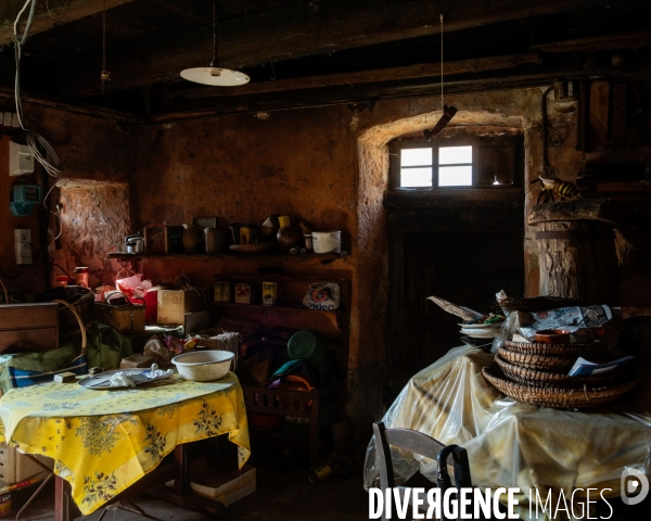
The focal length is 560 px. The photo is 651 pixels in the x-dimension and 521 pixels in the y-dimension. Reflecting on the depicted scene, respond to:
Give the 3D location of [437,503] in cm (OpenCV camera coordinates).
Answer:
(38, 82, 189)

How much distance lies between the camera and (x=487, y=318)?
3217 mm

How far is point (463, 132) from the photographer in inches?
195

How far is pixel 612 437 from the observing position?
85.5 inches

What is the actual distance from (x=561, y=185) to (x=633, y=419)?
76.1 inches

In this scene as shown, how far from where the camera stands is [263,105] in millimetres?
4984

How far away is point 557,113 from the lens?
405 centimetres

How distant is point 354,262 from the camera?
4.79 metres

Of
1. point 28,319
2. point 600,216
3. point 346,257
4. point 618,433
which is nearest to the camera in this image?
point 618,433

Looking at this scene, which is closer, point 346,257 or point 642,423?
point 642,423

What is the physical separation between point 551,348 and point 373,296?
269 centimetres

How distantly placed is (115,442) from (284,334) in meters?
2.48

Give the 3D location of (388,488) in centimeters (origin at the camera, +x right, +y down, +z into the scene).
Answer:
(24, 85, 209)

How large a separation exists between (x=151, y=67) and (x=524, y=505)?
377cm

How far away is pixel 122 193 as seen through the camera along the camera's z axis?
5.73 metres

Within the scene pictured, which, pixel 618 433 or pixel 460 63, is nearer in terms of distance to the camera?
pixel 618 433

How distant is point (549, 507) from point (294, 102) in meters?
3.72

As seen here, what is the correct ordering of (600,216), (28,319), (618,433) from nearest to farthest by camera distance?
(618,433)
(600,216)
(28,319)

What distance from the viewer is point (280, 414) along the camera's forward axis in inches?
176

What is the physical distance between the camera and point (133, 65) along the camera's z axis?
14.2 feet

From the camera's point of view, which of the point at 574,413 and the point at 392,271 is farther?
the point at 392,271

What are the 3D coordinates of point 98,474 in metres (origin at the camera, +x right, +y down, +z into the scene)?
(-1.03, 0.97, 2.53)

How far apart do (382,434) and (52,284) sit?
12.9 feet
